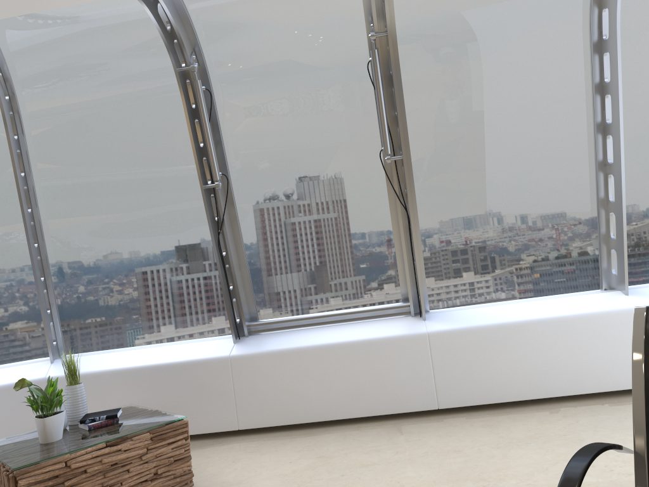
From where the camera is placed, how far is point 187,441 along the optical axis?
11.2ft

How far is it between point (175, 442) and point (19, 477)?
840 mm

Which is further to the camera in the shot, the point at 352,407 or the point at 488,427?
the point at 352,407

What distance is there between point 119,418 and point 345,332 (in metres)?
1.75

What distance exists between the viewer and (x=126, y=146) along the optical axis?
4.57 meters

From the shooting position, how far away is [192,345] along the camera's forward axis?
15.3ft

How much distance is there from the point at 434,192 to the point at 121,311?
2.88m

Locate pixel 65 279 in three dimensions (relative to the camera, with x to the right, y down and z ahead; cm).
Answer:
(-226, 32, 490)

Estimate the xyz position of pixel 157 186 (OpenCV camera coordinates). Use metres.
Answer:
(-1.38, -0.47, 4.63)

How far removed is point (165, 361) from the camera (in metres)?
4.48

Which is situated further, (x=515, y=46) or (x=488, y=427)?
(x=515, y=46)

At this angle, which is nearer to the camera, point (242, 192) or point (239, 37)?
point (239, 37)

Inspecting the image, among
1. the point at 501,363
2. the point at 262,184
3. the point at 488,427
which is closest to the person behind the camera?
the point at 488,427

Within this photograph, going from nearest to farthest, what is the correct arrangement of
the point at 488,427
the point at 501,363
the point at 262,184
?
the point at 488,427, the point at 501,363, the point at 262,184

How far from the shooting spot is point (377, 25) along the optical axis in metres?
3.94

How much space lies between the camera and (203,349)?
15.0 ft

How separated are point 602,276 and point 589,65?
65.1 inches

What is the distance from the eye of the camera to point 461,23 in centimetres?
413

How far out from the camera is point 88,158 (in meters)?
4.62

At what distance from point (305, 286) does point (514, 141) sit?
2049mm

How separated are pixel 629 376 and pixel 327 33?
3.33 meters

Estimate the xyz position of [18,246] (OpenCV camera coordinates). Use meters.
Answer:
(-2.60, 0.02, 4.76)

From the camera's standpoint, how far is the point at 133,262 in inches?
190
